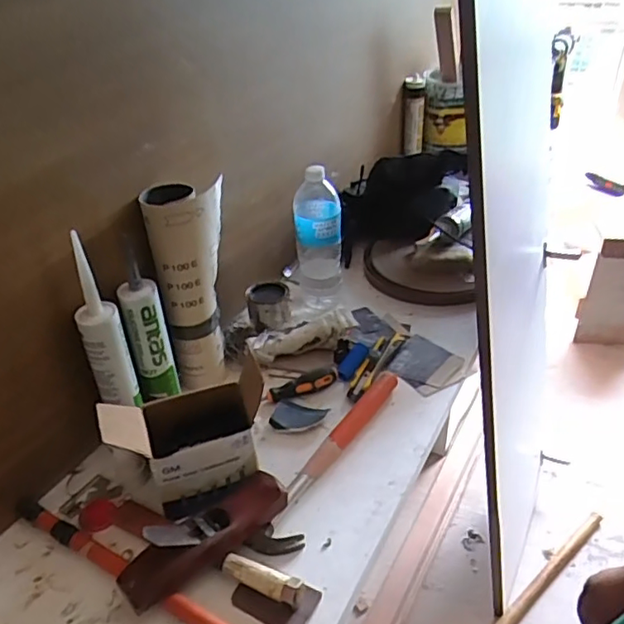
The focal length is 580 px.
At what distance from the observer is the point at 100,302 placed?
2.283 feet

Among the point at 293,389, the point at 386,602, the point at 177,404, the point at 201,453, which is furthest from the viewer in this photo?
the point at 386,602

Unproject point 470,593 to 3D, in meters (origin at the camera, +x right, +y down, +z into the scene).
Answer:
(0.379, 0.674, 1.390)

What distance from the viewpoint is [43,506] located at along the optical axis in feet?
2.356

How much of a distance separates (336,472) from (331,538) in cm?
8.9

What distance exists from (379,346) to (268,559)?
384mm

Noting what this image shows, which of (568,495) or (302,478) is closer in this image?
(302,478)

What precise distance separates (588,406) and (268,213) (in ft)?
4.426

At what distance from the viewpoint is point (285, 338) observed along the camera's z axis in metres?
0.928

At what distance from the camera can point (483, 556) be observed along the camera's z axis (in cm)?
144.0

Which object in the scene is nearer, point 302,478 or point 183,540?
point 183,540

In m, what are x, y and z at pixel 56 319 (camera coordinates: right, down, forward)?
(-0.294, 0.009, 0.670)

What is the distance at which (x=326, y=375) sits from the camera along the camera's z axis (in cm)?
85.6

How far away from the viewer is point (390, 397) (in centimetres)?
84.5

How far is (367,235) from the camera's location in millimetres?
1189

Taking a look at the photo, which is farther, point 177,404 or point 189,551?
point 177,404

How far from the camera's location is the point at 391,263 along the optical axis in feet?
3.645

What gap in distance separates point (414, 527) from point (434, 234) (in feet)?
2.678

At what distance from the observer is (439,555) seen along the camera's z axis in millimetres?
1434

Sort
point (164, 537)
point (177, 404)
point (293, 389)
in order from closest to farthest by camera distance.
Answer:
1. point (164, 537)
2. point (177, 404)
3. point (293, 389)

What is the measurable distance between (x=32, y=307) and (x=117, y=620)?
34.3cm

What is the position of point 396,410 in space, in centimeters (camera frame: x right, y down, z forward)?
(12.1, 14.0, 83.0)

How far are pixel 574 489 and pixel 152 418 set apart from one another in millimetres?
1287
